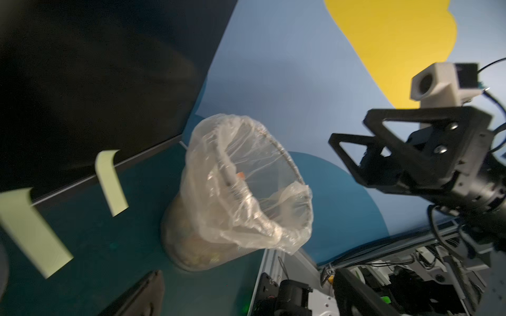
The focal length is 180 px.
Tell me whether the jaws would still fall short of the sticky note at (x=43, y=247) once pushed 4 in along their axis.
No

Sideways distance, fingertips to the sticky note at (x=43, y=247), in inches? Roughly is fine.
left 7

